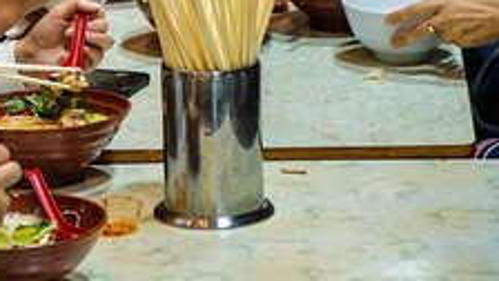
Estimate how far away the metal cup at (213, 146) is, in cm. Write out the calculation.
Edge pixels: (213, 71), (213, 229)
Real size ≈ 23.4 cm
Size in pixels = 229 - 71 = 158 px
Focal length ≈ 1990 px
Depth = focal length × real size / size in pixels = 1990 × 23.4 / 158 = 294.7 cm
